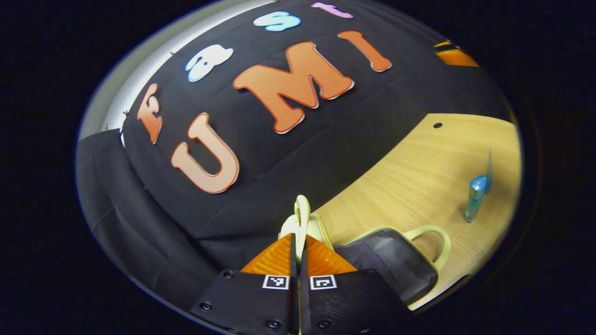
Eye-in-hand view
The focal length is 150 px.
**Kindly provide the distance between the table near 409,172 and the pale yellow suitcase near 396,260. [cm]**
36.5

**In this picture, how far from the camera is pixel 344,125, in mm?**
521

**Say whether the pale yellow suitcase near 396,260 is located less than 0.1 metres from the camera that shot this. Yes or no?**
no

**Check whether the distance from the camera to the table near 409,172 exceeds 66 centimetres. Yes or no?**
no

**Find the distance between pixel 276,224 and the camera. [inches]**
26.0

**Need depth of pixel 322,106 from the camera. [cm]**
48.5

